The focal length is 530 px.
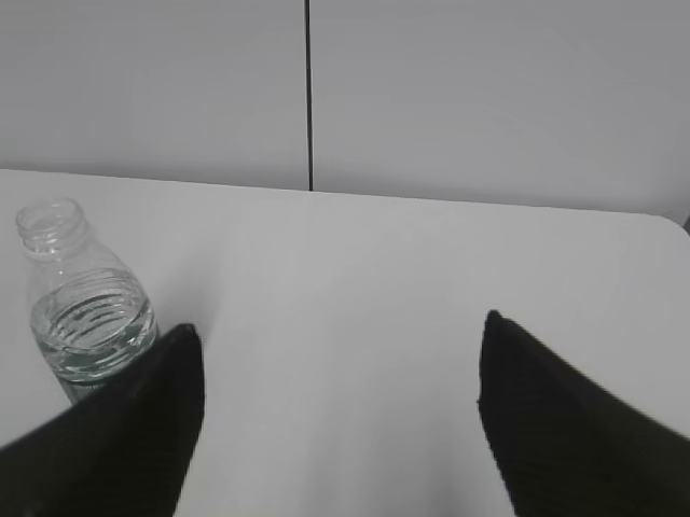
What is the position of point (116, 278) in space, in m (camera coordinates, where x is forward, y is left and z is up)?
(0.293, 0.127, -0.022)

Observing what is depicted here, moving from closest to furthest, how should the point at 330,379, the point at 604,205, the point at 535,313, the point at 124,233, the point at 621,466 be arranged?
the point at 621,466, the point at 330,379, the point at 535,313, the point at 124,233, the point at 604,205

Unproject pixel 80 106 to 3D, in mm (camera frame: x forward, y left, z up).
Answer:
(532, 267, 133)

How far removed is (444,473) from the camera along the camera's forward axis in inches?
13.53

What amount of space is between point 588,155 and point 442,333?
25.1 cm

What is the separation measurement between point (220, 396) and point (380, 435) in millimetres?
116

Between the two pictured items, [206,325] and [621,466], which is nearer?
[621,466]

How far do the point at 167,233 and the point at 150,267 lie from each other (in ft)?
0.151

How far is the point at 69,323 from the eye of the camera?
27.7 cm

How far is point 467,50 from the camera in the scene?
1.523 feet

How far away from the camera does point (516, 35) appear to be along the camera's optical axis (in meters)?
0.453

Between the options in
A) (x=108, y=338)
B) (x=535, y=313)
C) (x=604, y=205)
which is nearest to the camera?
(x=108, y=338)

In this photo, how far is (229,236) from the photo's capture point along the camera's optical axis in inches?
19.93

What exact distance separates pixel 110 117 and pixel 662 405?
54.8 cm

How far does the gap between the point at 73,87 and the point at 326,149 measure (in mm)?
251

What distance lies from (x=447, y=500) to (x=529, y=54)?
36.3 cm

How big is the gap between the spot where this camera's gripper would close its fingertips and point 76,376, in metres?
0.230

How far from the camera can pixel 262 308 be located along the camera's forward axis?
44.2 centimetres

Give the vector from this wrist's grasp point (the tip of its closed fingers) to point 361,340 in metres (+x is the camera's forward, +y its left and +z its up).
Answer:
(0.300, -0.012, -0.056)

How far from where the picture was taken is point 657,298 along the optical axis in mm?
464

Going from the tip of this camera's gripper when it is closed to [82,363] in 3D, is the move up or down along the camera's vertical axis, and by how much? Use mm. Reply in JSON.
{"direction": "down", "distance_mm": 41}

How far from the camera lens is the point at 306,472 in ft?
1.121

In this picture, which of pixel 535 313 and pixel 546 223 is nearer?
pixel 535 313

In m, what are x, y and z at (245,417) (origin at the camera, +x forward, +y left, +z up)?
(0.369, 0.071, -0.124)

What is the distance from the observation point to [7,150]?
1.887ft

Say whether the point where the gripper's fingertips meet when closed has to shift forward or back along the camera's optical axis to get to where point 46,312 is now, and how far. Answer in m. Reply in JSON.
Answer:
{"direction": "forward", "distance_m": 0.153}

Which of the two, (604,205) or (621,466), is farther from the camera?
(604,205)
